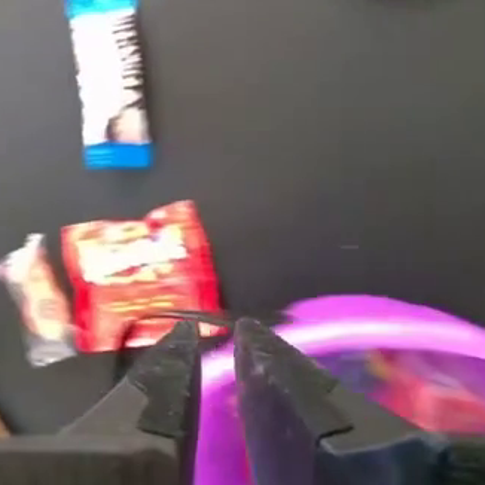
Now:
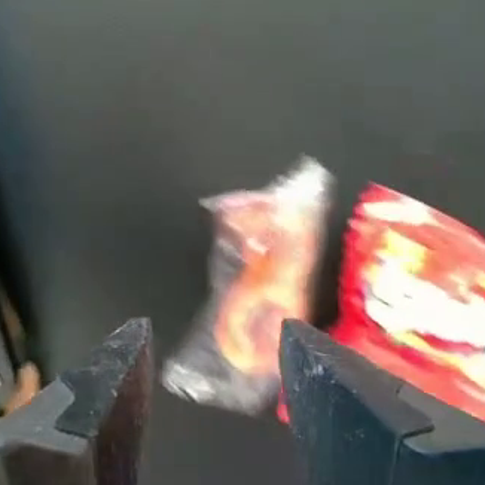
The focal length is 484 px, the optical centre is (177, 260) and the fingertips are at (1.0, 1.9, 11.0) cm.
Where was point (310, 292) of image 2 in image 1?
[62, 286]
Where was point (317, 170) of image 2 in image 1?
[36, 236]
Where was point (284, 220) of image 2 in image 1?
[29, 264]
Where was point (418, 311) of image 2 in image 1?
[104, 266]
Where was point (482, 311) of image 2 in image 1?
[126, 249]
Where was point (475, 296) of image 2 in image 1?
[120, 245]
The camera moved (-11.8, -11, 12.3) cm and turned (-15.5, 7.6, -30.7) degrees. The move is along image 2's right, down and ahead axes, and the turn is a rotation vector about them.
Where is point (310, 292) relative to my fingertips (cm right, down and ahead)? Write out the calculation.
Same point in image 1: (62, 286)
Lens distortion: small
With the camera's turn undone = (62, 286) rotated by (15.5, -7.6, 30.7) degrees = (27, 71)
Parallax in x = 27 - 310 = -283 px
Pixels from centre = 27 - 177 = -150 px
Depth = (focal length * move right - pixels from centre * move ahead) / parallax = (484 * (-11.8) - (-150) * 12.3) / (-283) = (-5711.2 - (-1845)) / (-283) = -3866.2 / (-283) = 13.7 cm
Right of the camera = (x - centre x) * depth / focal length = (310 - 177) * 13.7 / 484 = 3.8 cm
Down from the camera = (y - centre y) * depth / focal length = (292 - 260) * 13.7 / 484 = 0.9 cm
Offset = (right, down, depth) - fingertips = (3.8, 0.9, 13.7) - (1.0, 1.9, 11.0) = (2.8, -1.0, 2.7) cm
Between the fingers? no
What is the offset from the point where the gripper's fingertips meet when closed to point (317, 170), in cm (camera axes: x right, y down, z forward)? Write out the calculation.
Same point in image 1: (36, 236)
Lens distortion: small
With the camera's turn undone = (36, 236) rotated by (15.5, -7.6, 30.7) degrees = (26, 4)
Parallax in x = 26 - 317 = -291 px
Pixels from centre = 26 - 177 = -151 px
Depth = (focal length * move right - pixels from centre * move ahead) / parallax = (484 * (-11.8) - (-151) * 12.3) / (-291) = (-5711.2 - (-1857.3)) / (-291) = -3853.9 / (-291) = 13.2 cm
Right of the camera = (x - centre x) * depth / focal length = (317 - 177) * 13.2 / 484 = 3.8 cm
Down from the camera = (y - centre y) * depth / focal length = (170 - 260) * 13.2 / 484 = -2.5 cm
Offset = (right, down, depth) - fingertips = (3.8, -2.5, 13.2) - (1.0, 1.9, 11.0) = (2.8, -4.4, 2.2) cm
Between the fingers? no
